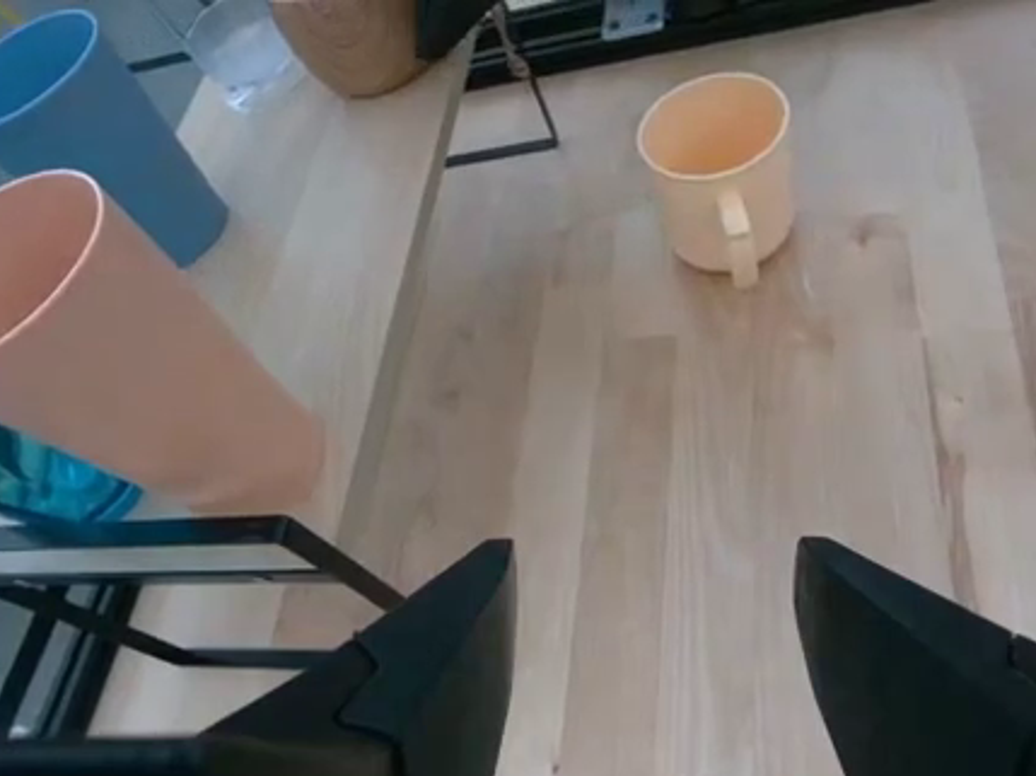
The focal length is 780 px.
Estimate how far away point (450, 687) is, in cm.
7.1
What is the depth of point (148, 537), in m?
0.290
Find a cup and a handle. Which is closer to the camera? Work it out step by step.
Cup: at (713, 143), depth ≈ 48.7 cm
Handle: at (730, 201), depth ≈ 42.4 cm
Depths: 42.4 < 48.7
Answer: handle
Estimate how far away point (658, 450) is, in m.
0.453
